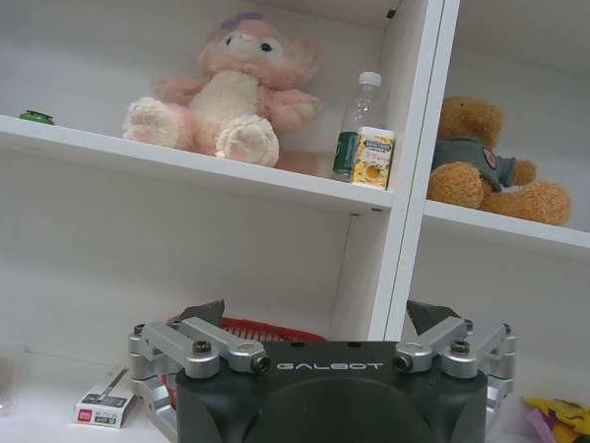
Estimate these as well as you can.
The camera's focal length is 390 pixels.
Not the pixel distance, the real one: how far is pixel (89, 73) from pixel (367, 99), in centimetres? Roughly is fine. ~48 cm
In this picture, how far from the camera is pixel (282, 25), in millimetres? Its depth is about 680 mm.
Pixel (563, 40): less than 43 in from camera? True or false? True.
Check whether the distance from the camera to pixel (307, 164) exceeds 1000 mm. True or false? False.
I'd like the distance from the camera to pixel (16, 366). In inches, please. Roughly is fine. About 23 in.
